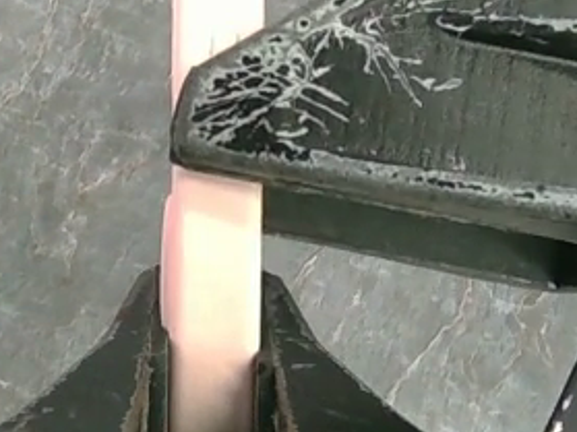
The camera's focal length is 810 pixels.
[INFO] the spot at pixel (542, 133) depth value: 11 centimeters
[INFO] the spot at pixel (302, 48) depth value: 11 centimeters
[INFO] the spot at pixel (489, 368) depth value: 42 centimeters
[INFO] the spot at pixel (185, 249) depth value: 10 centimeters
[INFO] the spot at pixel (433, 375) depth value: 41 centimeters
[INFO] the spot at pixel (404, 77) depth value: 11 centimeters
